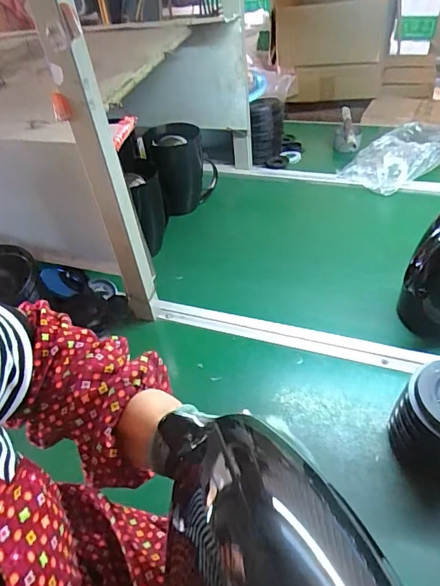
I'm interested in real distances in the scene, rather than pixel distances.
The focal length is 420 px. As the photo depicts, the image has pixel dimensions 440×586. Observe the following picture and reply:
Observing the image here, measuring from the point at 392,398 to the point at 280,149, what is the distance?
30.48 inches

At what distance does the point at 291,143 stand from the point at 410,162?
33.3 centimetres

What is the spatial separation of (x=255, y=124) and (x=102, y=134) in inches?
25.23

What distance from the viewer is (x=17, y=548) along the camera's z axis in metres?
0.251

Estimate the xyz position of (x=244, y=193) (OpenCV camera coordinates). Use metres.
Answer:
(0.062, -0.256, 1.081)

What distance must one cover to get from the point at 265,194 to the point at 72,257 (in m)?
0.502

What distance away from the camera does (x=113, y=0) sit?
140.7cm

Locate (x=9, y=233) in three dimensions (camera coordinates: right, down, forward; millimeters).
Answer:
(-405, -114, 813)

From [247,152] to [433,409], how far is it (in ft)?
2.790

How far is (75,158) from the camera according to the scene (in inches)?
23.71

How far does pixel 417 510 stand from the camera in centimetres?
51.5

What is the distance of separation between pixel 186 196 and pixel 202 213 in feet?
0.264

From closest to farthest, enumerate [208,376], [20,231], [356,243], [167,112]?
[208,376] < [20,231] < [356,243] < [167,112]

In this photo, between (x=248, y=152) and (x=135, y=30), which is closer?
(x=135, y=30)

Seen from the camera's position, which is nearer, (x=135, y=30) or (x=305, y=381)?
(x=305, y=381)

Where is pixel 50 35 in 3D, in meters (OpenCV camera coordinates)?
(-0.188, -0.286, 0.470)

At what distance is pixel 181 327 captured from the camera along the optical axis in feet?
2.519

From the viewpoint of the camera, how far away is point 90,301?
0.800m

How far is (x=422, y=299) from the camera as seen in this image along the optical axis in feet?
2.341

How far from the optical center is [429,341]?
0.707 m

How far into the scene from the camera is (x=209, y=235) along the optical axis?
3.300ft

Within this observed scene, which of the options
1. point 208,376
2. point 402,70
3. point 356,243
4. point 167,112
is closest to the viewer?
point 208,376

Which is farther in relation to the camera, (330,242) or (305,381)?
(330,242)
